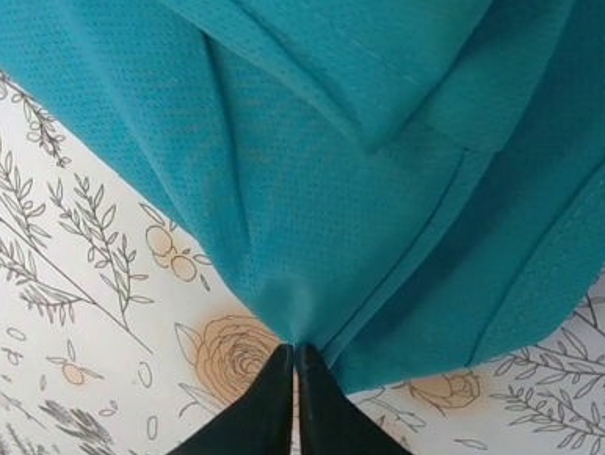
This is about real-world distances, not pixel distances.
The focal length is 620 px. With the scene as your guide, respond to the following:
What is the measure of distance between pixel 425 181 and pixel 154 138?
0.198 ft

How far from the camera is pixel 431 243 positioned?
0.131 metres

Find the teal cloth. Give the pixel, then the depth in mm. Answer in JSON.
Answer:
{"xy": [315, 83], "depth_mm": 118}

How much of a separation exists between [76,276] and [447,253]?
12.1 cm

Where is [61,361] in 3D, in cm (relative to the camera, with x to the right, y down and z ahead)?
(-8.7, 4.8, 21.8)

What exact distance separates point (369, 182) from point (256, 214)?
2.8cm

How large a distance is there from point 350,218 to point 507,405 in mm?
70

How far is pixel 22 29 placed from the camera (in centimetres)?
14.2

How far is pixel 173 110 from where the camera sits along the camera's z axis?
135 millimetres

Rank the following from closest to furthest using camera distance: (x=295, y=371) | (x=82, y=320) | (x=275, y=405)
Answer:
(x=275, y=405), (x=295, y=371), (x=82, y=320)

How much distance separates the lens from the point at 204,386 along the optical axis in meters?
0.197

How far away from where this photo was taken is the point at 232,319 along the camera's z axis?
180 millimetres

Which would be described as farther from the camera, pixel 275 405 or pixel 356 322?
pixel 356 322

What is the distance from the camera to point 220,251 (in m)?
0.146

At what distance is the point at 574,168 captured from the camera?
12.3 cm

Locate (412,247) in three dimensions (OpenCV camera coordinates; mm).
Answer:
(23, 4, 131)

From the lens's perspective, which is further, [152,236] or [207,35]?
[152,236]

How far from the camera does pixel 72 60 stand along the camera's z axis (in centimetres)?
14.1
